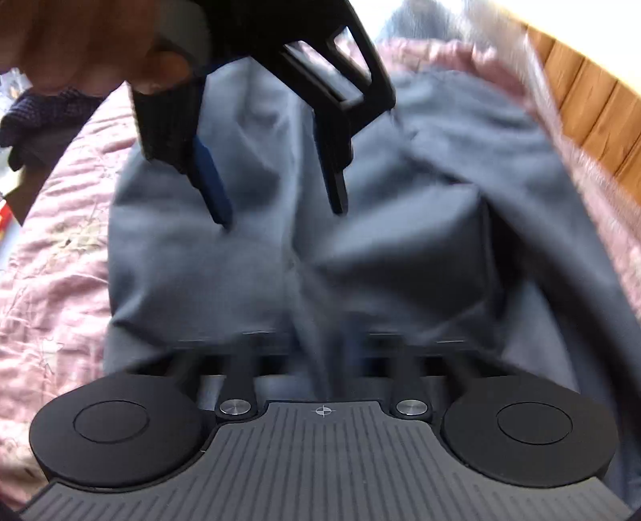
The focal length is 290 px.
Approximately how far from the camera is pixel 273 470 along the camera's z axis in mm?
42

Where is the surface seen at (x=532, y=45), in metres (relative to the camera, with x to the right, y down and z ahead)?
(0.420, -0.424, 0.386)

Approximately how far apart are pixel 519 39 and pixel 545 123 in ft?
0.660

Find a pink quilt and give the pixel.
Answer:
[52,249]

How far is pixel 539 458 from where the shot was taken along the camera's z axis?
0.037 metres

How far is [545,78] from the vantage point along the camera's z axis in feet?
1.225

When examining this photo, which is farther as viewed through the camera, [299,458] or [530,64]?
[530,64]

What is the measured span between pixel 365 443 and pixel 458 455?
0.019m

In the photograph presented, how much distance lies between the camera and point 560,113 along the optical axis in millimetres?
369

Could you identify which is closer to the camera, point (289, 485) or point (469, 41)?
point (289, 485)

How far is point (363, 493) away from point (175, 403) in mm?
44

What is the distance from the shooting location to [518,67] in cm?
42.7

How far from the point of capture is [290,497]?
0.122 ft

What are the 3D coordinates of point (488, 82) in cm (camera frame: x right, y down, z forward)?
(31.0, -32.6, 44.3)

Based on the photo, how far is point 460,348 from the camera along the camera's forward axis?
0.078 meters

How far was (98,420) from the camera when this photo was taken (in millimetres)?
45

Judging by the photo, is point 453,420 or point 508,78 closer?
point 453,420
